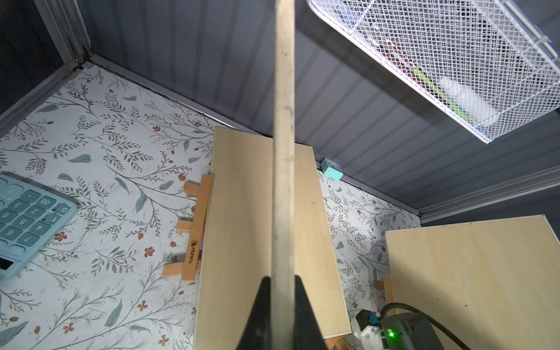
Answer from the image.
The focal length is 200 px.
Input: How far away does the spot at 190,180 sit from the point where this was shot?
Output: 0.441 metres
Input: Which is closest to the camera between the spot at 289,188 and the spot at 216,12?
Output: The spot at 289,188
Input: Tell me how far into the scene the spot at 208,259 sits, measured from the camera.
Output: 0.349 metres
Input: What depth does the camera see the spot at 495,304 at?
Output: 0.377 metres
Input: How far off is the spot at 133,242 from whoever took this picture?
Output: 0.352 metres
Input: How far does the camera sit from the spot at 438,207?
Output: 0.746 metres
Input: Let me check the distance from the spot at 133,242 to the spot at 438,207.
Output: 0.950 metres
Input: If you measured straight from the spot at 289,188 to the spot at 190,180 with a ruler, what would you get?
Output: 0.418 metres
